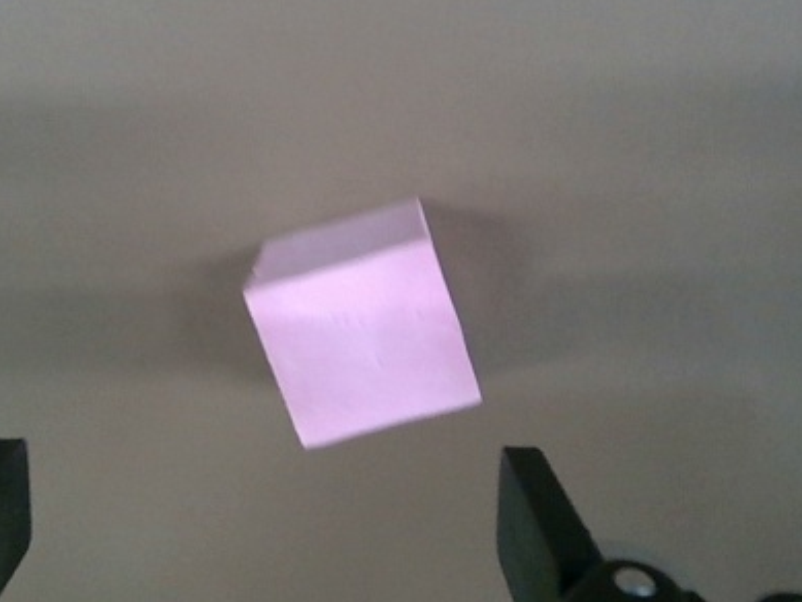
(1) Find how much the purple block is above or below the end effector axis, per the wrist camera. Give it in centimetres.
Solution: 1.6 up
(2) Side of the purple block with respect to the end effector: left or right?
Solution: right
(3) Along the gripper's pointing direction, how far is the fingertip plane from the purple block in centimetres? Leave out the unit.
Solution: 9.9
